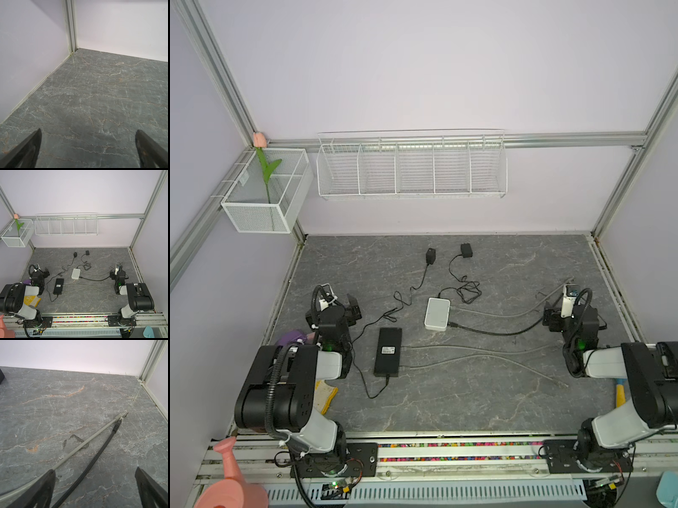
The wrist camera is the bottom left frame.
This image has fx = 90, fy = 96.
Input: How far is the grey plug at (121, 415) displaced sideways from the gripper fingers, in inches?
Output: Approximately 2.6 inches right.
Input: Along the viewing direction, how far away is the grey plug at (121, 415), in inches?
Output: Roughly 9.2 inches.
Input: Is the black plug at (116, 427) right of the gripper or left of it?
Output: right
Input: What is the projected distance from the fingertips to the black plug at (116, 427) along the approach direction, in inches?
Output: 4.7 inches or so.
